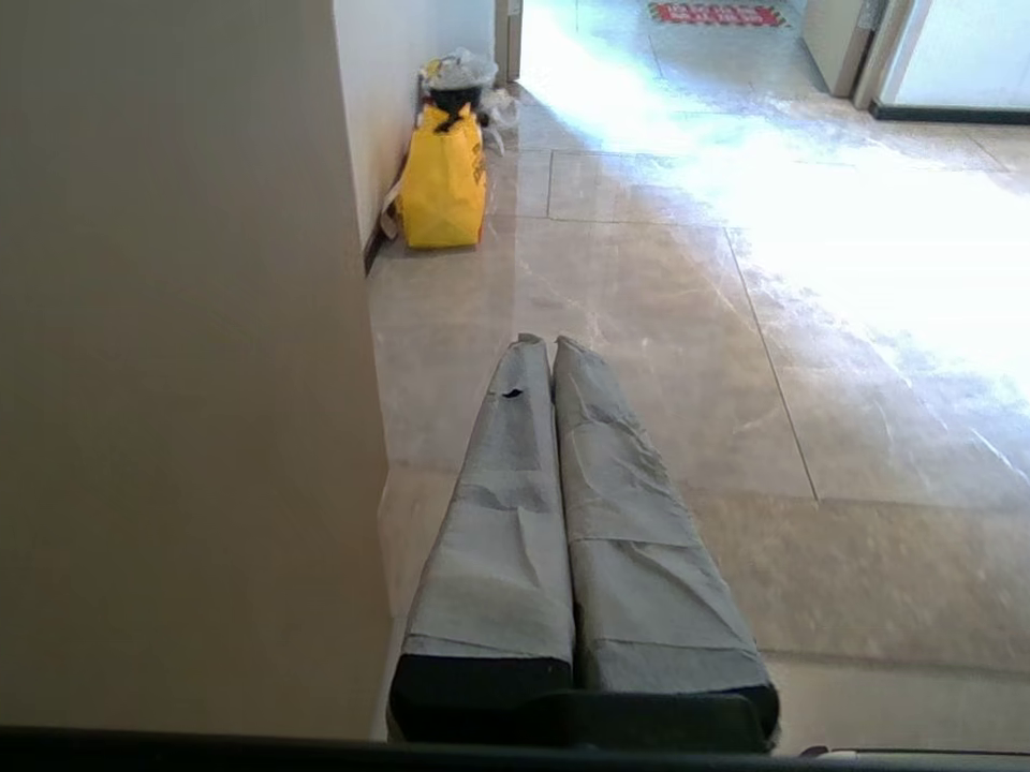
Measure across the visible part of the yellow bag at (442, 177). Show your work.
Real size ≈ 30.5 cm
Endpoints: (442, 109), (442, 247)
Size in the image = 247 - 109 = 138 px
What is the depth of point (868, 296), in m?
1.420
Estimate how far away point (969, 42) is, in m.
2.034
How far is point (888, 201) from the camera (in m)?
1.760
